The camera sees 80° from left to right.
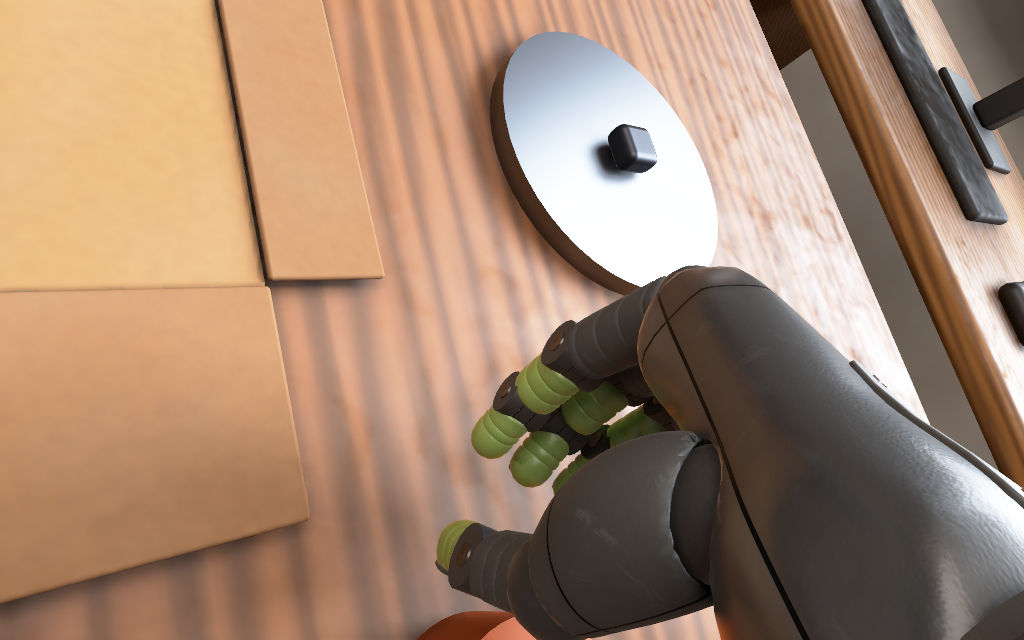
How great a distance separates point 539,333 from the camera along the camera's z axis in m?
0.270

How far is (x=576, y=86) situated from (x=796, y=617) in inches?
12.19

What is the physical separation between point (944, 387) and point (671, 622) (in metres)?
2.385

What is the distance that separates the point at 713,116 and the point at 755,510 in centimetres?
42.2

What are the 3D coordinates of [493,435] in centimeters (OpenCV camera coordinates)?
(-0.6, 3.6, 19.0)

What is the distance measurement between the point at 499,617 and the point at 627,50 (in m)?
0.359

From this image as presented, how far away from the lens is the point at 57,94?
182 mm

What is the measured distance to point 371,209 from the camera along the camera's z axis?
0.788 feet

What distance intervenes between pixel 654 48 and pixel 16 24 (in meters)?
0.365

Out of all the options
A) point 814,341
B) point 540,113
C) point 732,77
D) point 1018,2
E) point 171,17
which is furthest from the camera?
point 1018,2

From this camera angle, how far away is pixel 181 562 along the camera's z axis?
6.46 inches

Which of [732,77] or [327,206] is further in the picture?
[732,77]

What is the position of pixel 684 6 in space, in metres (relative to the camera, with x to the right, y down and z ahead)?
(0.137, -0.250, 0.485)

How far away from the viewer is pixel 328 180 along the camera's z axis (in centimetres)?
22.4

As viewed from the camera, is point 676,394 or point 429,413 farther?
point 429,413

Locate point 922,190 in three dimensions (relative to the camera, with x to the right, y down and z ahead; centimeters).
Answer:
(51.6, -16.3, 76.6)

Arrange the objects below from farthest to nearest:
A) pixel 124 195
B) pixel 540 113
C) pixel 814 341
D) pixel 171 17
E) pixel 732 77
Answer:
pixel 732 77 > pixel 540 113 > pixel 171 17 > pixel 124 195 > pixel 814 341

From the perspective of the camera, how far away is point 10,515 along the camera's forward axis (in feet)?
0.464

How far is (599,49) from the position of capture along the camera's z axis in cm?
36.1

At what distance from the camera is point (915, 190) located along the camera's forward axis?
755mm

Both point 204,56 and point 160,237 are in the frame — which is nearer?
point 160,237

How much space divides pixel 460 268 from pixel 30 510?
0.525 feet

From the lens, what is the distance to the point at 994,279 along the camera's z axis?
81.9cm
